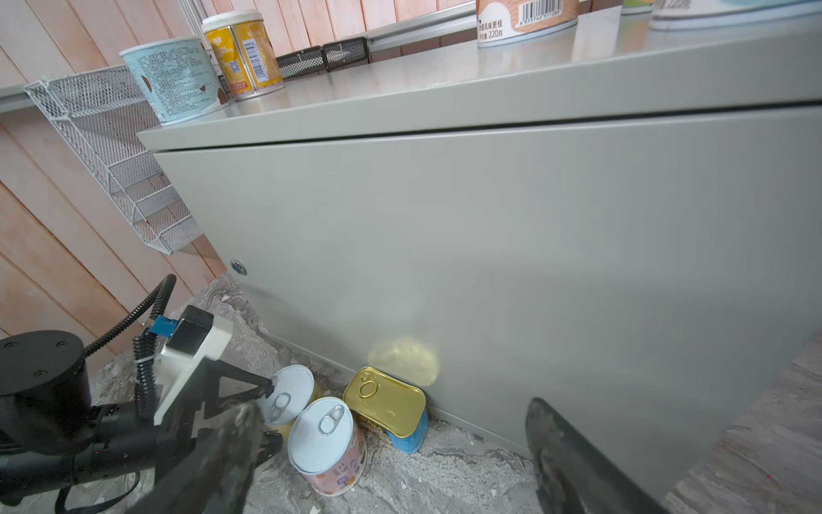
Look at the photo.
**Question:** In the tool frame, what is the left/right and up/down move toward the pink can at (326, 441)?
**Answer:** 67 mm to the left, 224 mm down

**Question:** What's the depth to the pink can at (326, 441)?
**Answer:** 311 mm

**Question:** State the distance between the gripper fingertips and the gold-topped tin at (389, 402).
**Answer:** 272 mm

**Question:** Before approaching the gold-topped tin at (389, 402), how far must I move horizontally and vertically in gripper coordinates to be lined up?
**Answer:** 1 mm to the right, 215 mm down

